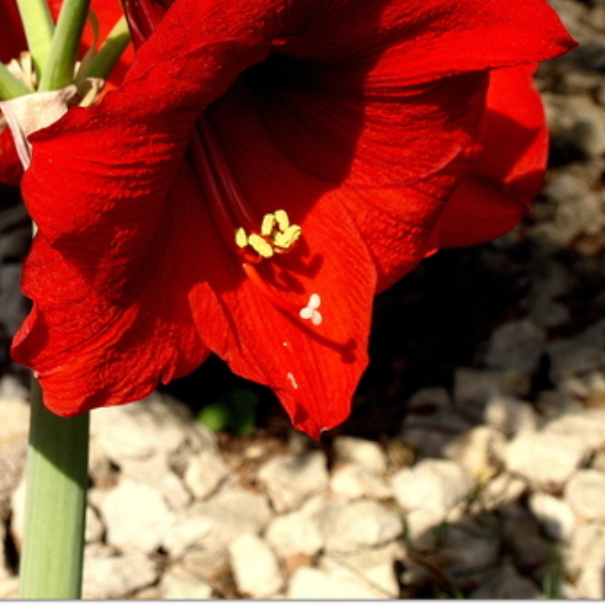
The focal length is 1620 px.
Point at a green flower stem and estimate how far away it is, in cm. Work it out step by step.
Location: (54, 504)
Endpoints: (38, 381), (50, 598)
Size in pixels = sqrt((50 - 38)^2 + (598 - 381)^2) = 217 px
Physical size: about 7.8 cm
Distance from the camera = focal length * physical size / size in pixels = 1620 * 7.8 / 217 = 58.2 cm
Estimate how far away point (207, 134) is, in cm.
54.1
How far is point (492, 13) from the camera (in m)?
0.477
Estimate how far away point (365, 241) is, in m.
0.534
